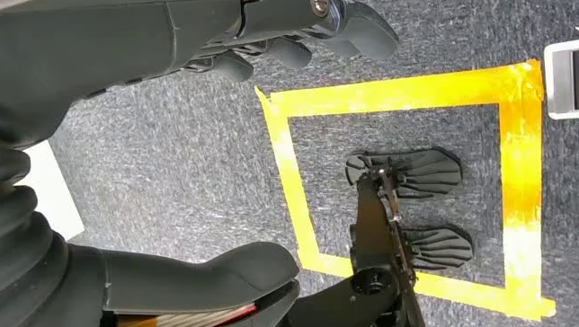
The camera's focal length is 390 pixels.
viewer distance to pixel (440, 209) (m): 0.808
pixel (545, 297) depth value (m): 0.767
pixel (292, 227) to pixel (358, 108) depth separation (m): 0.269
